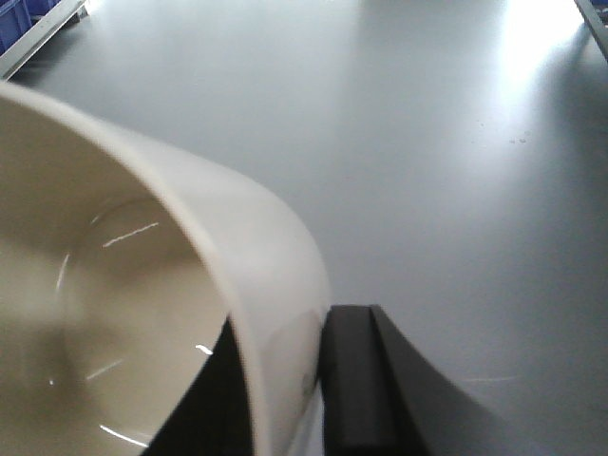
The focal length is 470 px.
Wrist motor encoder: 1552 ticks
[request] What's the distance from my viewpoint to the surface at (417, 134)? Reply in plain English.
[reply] I'd estimate 5.7 ft.
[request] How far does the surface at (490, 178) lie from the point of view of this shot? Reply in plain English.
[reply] It's about 5.1 ft away.
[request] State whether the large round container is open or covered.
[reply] It is open, with no lid over its rim.
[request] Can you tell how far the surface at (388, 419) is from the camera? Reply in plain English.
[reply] It's roughly 0.3 ft from the lens.
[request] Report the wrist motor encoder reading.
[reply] 1552 ticks
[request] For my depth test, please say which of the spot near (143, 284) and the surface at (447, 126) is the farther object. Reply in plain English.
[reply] The surface at (447, 126) is the farther one.
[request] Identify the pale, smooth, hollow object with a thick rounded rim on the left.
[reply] It is a cream-coloured round container, such as a cup or bowl.
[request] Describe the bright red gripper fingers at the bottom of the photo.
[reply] The gripper fingers at the bottom are black, not red.
